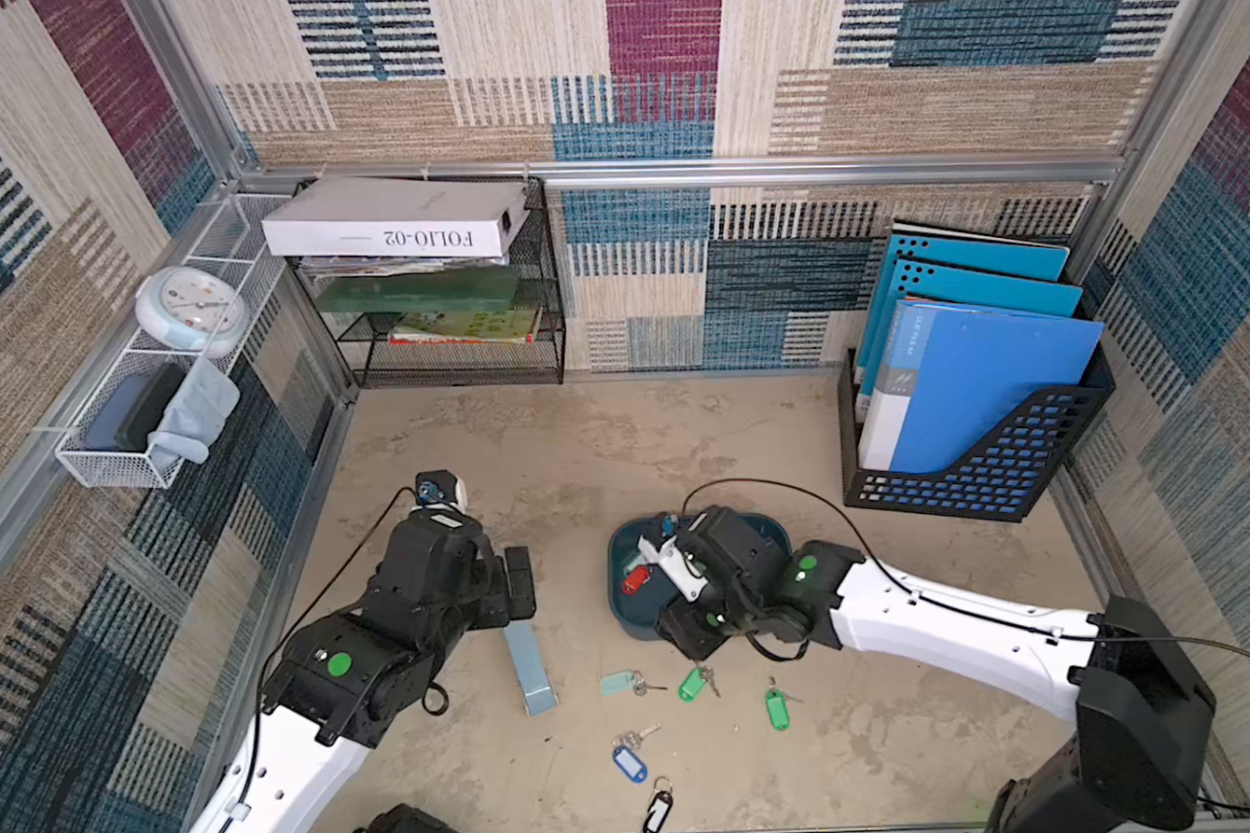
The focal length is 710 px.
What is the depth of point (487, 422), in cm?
117.1
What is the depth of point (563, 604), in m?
0.962
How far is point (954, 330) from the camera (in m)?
0.877
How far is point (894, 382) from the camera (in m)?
0.931
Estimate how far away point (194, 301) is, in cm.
76.4
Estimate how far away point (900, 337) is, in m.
0.903
